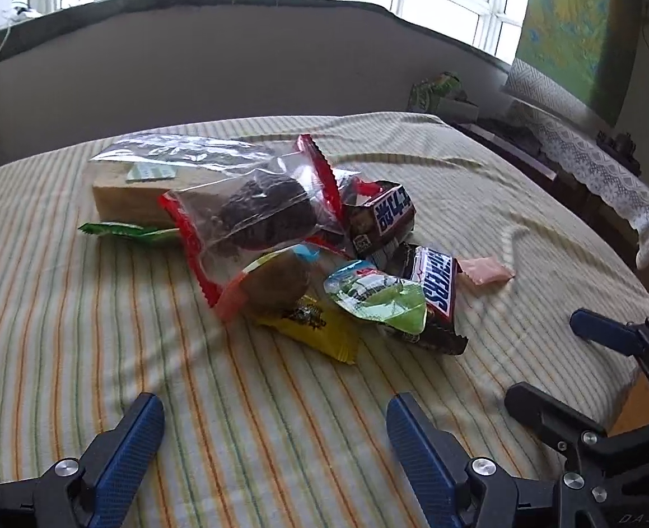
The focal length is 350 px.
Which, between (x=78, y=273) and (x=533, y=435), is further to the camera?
(x=78, y=273)

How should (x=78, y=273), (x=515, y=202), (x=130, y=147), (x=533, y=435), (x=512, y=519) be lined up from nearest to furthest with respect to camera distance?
1. (x=512, y=519)
2. (x=533, y=435)
3. (x=78, y=273)
4. (x=130, y=147)
5. (x=515, y=202)

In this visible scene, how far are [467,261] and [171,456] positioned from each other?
0.189m

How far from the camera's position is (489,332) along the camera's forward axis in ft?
0.543

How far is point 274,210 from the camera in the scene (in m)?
0.143

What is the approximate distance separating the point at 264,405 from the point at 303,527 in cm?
4.6

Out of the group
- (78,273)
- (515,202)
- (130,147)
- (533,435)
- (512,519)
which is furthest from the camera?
(515,202)

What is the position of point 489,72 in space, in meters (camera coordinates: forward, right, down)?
(0.947, 0.577, -0.660)

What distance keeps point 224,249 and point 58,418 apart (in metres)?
0.098

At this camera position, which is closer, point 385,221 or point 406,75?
point 385,221

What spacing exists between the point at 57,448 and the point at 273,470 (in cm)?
7.8

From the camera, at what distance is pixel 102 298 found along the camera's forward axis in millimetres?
135

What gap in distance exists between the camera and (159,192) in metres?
0.165

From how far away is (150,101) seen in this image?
60.4 centimetres

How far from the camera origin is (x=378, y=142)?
354 millimetres

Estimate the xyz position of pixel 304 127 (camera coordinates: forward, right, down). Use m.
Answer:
(0.348, -0.017, -0.146)

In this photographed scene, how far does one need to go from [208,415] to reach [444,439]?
7.8 centimetres

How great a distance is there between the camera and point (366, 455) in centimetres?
10.6

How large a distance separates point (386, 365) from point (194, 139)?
0.182 m

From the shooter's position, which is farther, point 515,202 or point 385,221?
point 515,202

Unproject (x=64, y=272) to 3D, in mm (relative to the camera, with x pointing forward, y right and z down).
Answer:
(144, -136, 1)

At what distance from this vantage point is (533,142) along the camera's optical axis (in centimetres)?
99.8

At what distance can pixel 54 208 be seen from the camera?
0.183 m
